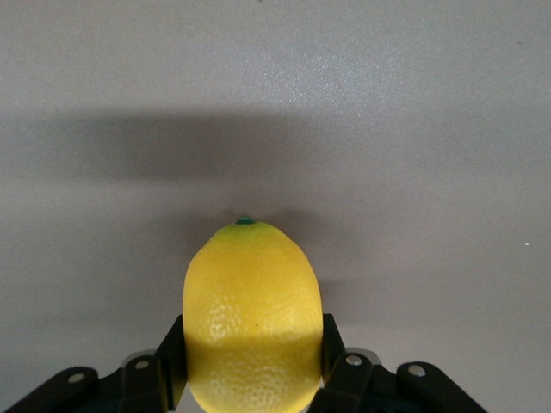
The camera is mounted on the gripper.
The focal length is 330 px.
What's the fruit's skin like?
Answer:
It is dimpled and slightly bumpy, with a glossy look.
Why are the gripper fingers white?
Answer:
They're actually black.
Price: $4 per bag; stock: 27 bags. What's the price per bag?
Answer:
The price is $4 per bag.
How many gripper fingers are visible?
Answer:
Two gripper fingers are visible.
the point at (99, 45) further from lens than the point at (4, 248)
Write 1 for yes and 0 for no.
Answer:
0
